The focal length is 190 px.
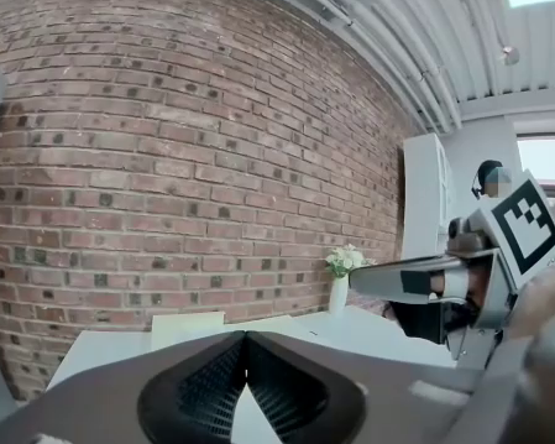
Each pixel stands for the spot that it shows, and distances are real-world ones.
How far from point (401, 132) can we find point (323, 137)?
1.193 m

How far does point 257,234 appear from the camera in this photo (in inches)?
26.56

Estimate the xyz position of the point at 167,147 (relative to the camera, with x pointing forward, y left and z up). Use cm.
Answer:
(49.6, 32.7, 23.7)

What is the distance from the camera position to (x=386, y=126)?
1.335 meters

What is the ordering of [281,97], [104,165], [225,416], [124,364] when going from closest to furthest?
[124,364]
[225,416]
[104,165]
[281,97]

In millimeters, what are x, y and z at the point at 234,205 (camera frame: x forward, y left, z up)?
(623, 146, 57)

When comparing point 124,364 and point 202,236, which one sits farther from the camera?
point 202,236

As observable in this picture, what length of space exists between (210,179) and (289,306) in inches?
23.79

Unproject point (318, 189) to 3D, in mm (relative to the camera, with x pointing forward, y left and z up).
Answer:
(855, -186, 147)

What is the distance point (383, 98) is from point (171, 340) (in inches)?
80.97

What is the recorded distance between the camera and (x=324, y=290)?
89.1cm

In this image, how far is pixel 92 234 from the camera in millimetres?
369

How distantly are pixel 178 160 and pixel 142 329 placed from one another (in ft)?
1.814

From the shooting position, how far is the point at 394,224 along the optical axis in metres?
1.364

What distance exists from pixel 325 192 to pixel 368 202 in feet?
1.343

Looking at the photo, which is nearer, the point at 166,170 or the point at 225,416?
the point at 225,416

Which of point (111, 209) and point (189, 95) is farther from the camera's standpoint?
point (189, 95)

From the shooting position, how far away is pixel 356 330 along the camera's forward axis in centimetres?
67.5

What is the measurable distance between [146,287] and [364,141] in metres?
1.337

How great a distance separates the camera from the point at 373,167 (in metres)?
1.169

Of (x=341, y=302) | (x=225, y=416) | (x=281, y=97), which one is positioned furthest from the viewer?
(x=341, y=302)

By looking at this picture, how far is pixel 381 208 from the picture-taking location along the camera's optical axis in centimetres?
121.8

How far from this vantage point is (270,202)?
0.706m
